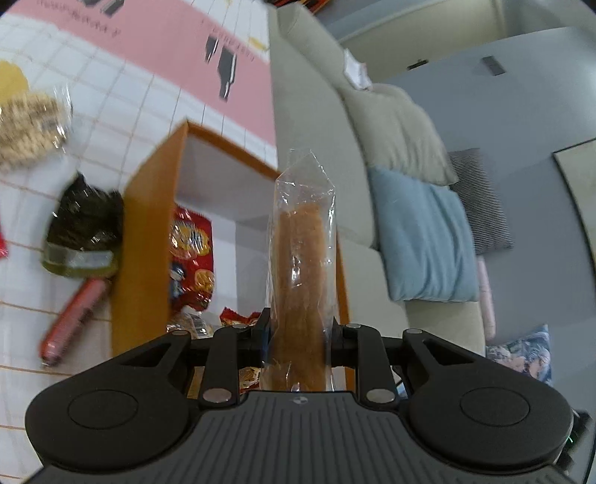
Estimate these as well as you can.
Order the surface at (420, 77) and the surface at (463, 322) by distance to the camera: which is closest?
the surface at (463, 322)

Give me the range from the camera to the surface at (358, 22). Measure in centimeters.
183.4 centimeters

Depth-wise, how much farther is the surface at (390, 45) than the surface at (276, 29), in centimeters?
134.4 centimeters

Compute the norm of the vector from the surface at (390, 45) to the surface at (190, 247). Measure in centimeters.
286.4 centimeters

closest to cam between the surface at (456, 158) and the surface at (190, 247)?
the surface at (190, 247)

